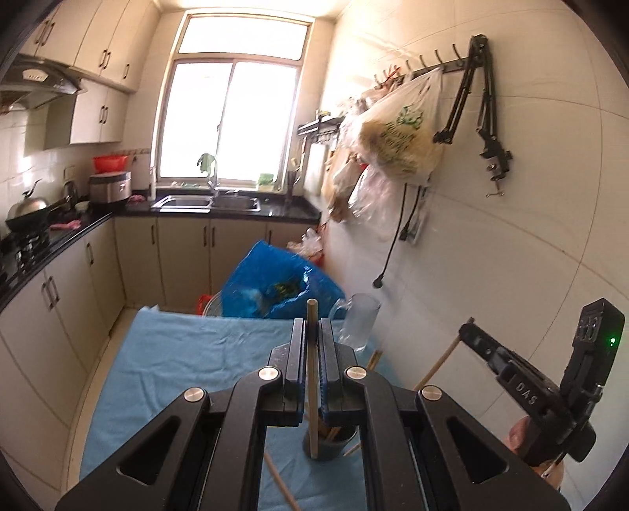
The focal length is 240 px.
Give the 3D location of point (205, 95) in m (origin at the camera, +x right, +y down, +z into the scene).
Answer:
(-0.905, -1.423, 1.535)

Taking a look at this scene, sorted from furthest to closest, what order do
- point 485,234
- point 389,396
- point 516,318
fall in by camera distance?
1. point 485,234
2. point 516,318
3. point 389,396

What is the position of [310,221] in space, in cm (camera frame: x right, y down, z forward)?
(-1.4, -27.8, 158.1)

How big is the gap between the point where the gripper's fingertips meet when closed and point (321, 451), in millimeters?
330

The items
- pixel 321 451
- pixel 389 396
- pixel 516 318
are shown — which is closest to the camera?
pixel 389 396

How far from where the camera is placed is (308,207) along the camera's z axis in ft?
6.04

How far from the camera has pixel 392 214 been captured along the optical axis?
75.6cm

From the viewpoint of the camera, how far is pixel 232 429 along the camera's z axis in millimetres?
52

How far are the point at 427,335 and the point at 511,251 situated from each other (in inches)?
13.44

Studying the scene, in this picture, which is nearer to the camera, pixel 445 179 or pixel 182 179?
pixel 445 179

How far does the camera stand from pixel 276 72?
5.199 feet

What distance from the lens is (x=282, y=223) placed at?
1550 mm

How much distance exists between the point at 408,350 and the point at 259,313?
0.55 meters

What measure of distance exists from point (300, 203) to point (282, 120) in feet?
2.49

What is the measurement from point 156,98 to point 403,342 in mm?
2343

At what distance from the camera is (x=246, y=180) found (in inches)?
77.24

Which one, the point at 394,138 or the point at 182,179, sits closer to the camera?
the point at 394,138

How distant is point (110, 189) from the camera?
108.5 centimetres

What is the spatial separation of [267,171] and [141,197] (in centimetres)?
109.2

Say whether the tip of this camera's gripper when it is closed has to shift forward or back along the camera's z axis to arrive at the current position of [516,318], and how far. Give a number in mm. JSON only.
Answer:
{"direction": "forward", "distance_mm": 218}

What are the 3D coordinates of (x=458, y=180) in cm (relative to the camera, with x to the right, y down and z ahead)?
(37.5, -21.3, 51.5)

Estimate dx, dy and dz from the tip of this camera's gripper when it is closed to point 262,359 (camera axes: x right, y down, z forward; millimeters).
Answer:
(-123, 202, 423)

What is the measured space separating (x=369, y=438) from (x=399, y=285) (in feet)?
2.50

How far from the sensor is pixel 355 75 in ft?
3.51

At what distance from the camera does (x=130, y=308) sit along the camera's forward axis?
148.3 centimetres

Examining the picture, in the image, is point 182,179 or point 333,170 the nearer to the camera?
point 333,170

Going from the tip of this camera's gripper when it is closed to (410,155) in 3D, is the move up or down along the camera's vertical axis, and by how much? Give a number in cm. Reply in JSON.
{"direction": "up", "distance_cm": 31.0}
